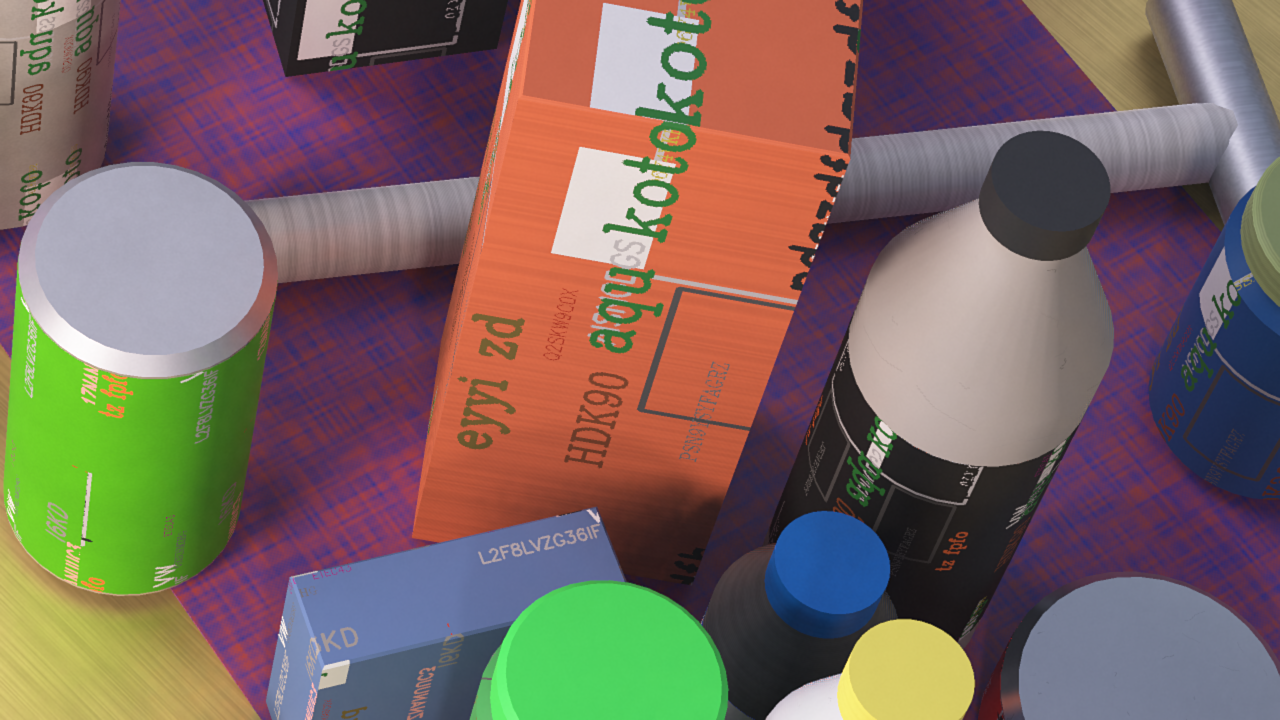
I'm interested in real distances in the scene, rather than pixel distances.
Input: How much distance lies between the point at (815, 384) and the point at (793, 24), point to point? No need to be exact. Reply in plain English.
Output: Just about 222 millimeters.
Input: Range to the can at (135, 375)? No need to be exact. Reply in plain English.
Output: Estimated at 978 millimeters.
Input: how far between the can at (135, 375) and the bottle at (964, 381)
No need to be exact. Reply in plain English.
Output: About 208 millimeters apart.
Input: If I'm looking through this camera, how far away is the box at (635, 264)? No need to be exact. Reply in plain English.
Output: About 979 millimeters from the camera.
